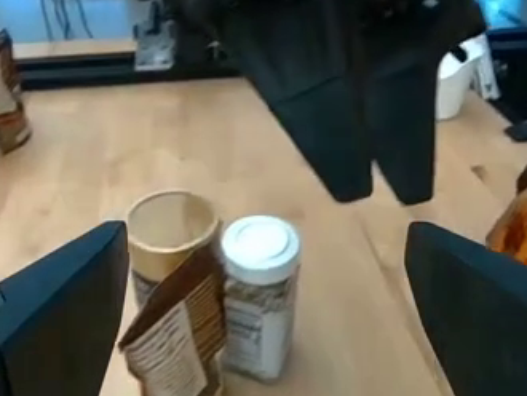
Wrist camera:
Operator: Loading items starting from the right side of the image, is the tan-lidded jar at (173, 219) loaded before or after the white-lidded jar at (261, 246)?
Robot: after
Operator: Would a hand coming straight in from the left edge of the frame pass the tan-lidded jar at (173, 219)'s horizontal position before reaching the white-lidded jar at (261, 246)'s?
Robot: yes
